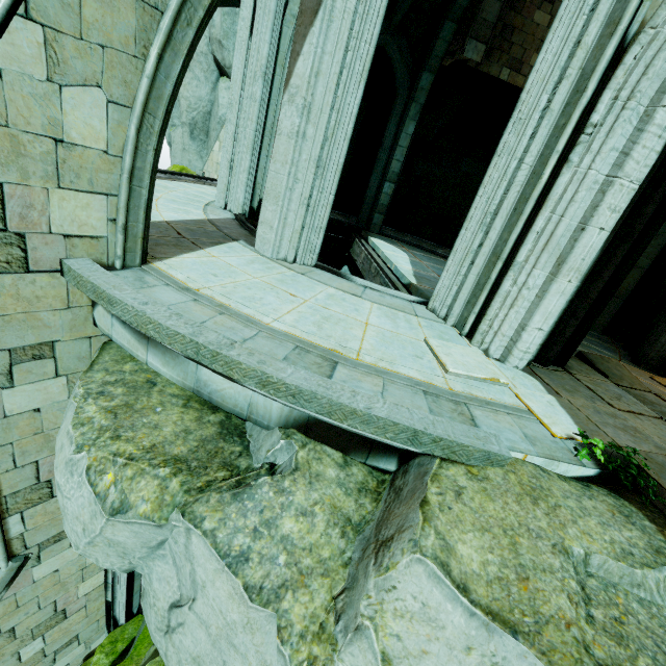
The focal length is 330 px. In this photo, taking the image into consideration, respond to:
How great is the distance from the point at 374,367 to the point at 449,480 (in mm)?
1251

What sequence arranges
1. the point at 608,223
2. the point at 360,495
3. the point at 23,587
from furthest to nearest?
the point at 23,587, the point at 608,223, the point at 360,495

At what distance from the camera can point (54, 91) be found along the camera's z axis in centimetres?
275

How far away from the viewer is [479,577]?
6.30 ft

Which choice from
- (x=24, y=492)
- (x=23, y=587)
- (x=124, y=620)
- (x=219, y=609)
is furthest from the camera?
(x=124, y=620)

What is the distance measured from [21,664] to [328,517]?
7.44 meters

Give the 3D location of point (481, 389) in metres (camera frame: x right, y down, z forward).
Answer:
(1.63, 0.62, 3.65)

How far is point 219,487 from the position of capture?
258 centimetres

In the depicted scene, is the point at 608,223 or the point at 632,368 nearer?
the point at 608,223

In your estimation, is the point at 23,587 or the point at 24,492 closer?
the point at 24,492

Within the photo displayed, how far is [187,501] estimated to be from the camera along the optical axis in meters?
2.47

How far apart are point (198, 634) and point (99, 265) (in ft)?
11.0

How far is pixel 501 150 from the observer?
4715mm

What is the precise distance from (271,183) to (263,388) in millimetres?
4021

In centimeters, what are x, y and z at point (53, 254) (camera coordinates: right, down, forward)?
(-275, -77, 327)

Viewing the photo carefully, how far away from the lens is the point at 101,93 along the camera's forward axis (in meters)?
2.97

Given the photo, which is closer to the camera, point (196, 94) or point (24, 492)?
point (24, 492)

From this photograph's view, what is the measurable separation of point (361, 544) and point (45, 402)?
393 centimetres

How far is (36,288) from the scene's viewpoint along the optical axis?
130 inches

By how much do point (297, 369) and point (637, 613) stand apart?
2.59 meters

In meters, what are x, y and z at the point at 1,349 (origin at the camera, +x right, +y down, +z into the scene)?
(-3.31, 0.16, 3.33)

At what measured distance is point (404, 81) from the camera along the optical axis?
11.4m

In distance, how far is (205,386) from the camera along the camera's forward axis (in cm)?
324
